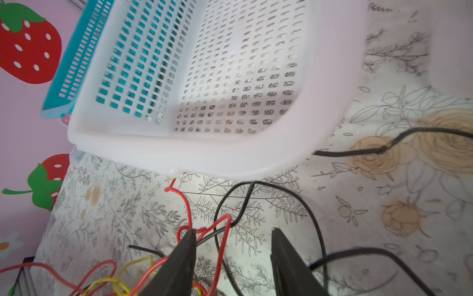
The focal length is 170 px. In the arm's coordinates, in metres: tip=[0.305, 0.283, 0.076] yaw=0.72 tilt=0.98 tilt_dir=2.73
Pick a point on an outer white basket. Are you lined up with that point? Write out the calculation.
Outer white basket: at (260, 61)
Spot straight below the gripper: (270, 230)
Gap right in the image ≈ 0.008 m (measured parallel to the ground, though from here the point appears left of the landing spot)
Gap up in the image ≈ 0.166 m
Image right, in the arm's axes = (cos(yaw), sin(yaw)) = (cos(0.72), sin(0.72)) = (0.752, 0.659)
Image up, in the arm's axes = (-sin(yaw), cos(yaw)) = (-0.659, 0.752)
Move = gap right * image right + gap up * image up = 0.008 * (0.752, 0.659) + 0.166 * (-0.659, 0.752) = (-0.103, 0.130) m
Target = tip + move = (0.305, 0.283) + (-0.103, 0.130) = (0.202, 0.413) m
Distance to move = sqrt((-0.103)^2 + 0.130^2) = 0.166 m
Lined up (within 0.02 m)? 0.166 >= 0.02, so no
